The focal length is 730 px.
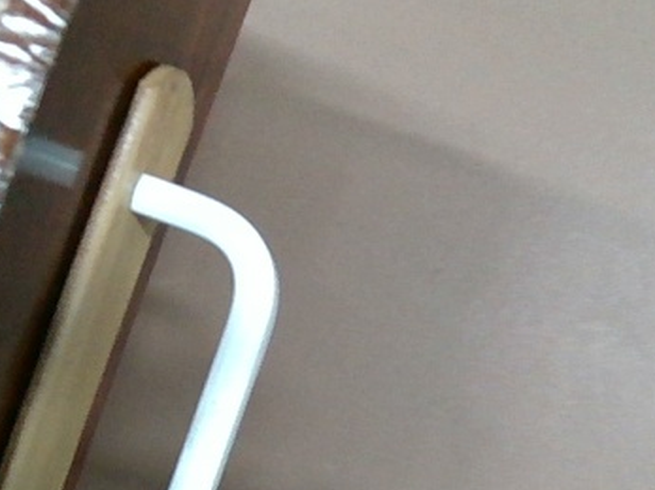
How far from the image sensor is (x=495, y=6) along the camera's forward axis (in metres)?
0.294

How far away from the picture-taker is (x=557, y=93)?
0.943 ft

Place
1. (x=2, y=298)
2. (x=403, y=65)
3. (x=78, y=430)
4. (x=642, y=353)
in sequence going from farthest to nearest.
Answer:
(x=403, y=65), (x=642, y=353), (x=78, y=430), (x=2, y=298)

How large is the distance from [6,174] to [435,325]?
0.196 metres

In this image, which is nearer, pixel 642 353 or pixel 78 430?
pixel 78 430

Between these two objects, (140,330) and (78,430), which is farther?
(140,330)

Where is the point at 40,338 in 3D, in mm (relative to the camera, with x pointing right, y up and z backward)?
(-50, -17, -131)

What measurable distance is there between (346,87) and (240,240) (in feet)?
0.572

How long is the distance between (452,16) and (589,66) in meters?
0.057

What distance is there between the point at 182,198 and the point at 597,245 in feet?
0.633

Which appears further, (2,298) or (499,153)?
(499,153)

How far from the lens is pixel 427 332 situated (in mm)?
278

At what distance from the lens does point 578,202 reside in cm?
28.1

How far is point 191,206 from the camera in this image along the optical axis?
0.134 m

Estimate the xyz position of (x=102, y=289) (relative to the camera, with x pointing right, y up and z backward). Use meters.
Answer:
(-0.041, -0.008, -0.137)

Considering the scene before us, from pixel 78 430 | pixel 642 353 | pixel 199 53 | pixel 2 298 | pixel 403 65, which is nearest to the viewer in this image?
pixel 2 298

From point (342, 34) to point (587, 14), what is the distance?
96 mm

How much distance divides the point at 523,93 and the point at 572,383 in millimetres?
114

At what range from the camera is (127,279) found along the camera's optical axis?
0.143 metres

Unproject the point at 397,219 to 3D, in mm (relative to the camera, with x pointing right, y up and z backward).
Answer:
(27, 9, -285)

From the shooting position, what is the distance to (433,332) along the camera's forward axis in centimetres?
27.8

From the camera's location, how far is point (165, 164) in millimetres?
145

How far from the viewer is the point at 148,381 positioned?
28.5 centimetres
